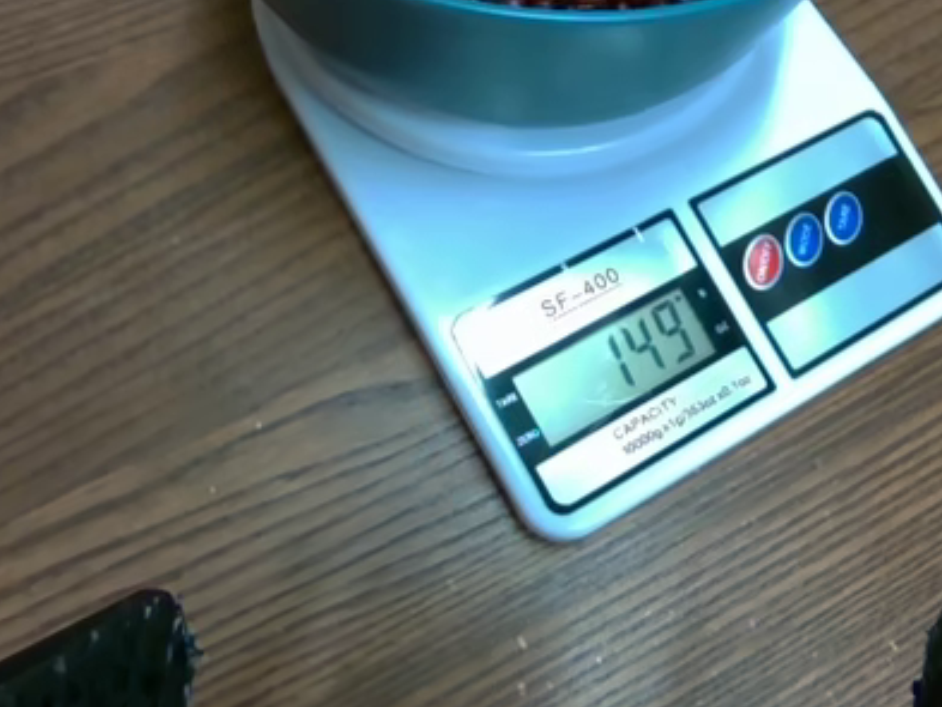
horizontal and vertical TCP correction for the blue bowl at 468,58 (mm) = left 18, up 59
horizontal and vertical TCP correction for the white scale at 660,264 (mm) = right 24, up 4
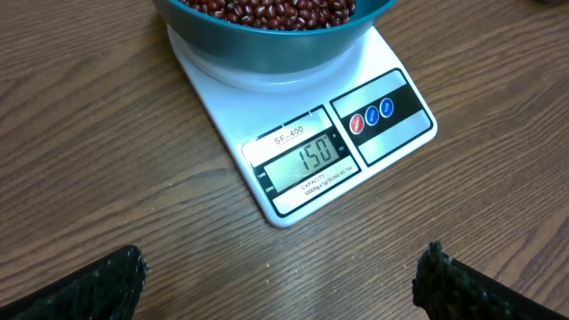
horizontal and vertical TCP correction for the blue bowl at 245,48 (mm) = left 19, up 59
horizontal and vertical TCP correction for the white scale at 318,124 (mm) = right 24, up 4
